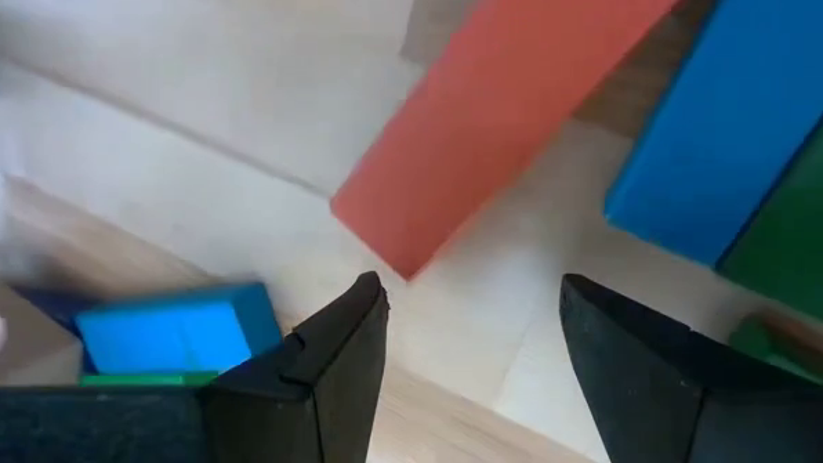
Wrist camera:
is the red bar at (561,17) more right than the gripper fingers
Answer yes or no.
Yes.
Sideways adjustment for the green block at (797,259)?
Right by 6.2 cm.
